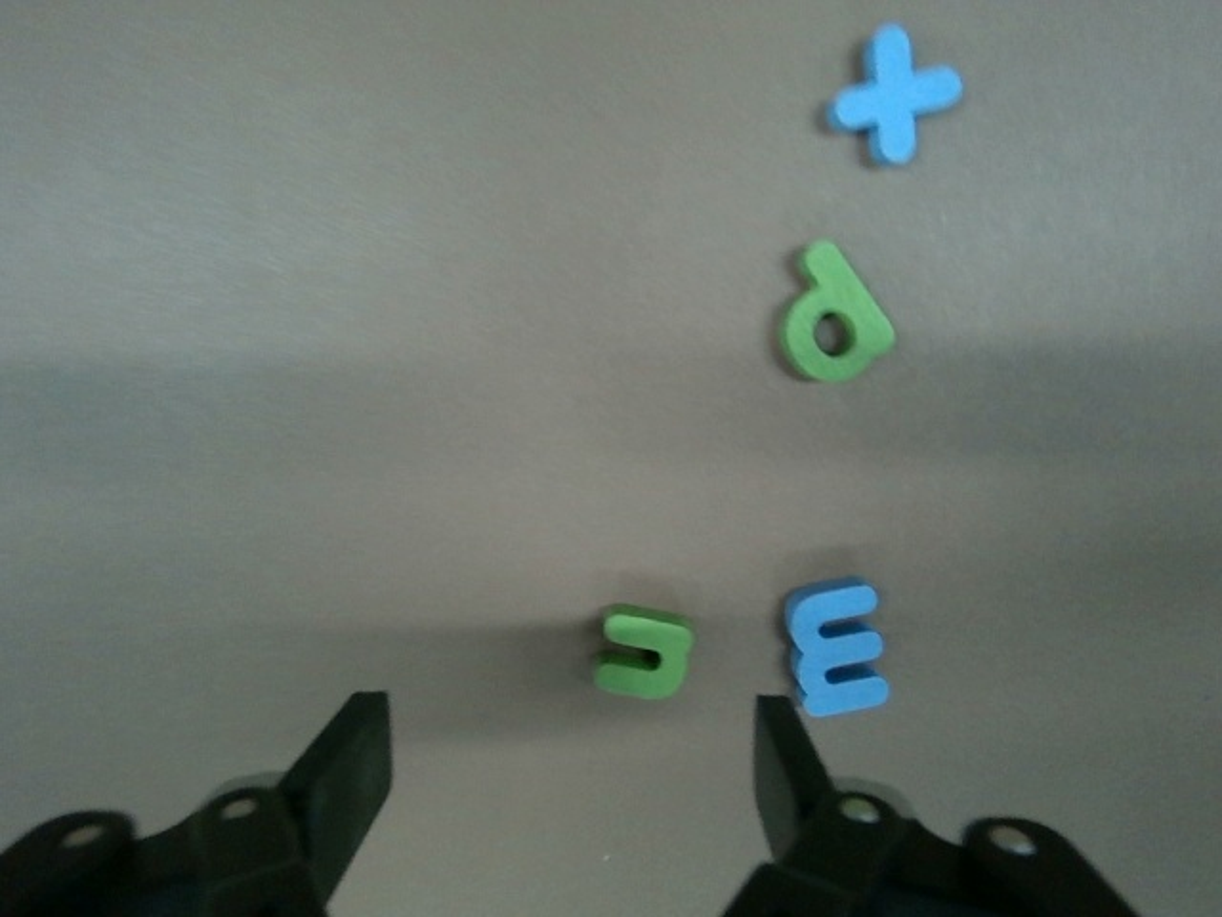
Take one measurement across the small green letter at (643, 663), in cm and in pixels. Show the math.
Actual size ≈ 2.5 cm
Edges: (637, 697), (653, 610)
Size in the image = √((653 − 637)² + (697 − 610)²) = 88 px
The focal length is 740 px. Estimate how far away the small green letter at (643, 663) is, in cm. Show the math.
Distance = focal length × actual size / size in the image = 740 × 2.5 / 88 = 21.0 cm
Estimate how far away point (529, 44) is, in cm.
17.7
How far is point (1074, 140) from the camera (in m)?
0.182
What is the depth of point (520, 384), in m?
0.193
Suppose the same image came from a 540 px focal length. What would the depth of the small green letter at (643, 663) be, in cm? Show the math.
Distance = focal length × actual size / size in the image = 540 × 2.5 / 88 = 15.3 cm
